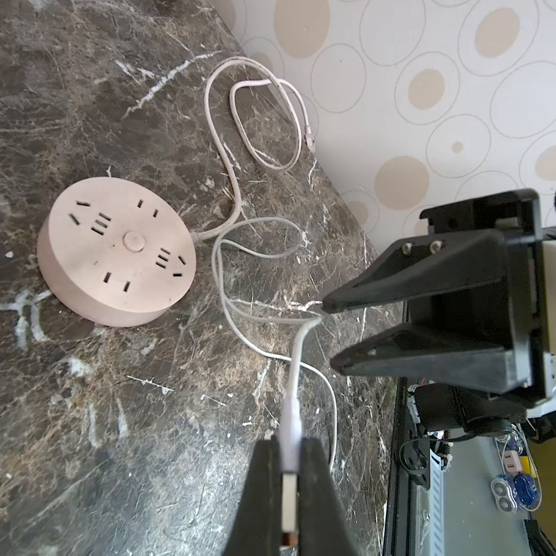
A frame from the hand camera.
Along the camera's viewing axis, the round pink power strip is 21.2cm out.
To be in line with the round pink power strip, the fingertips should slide 11.6cm to the left.
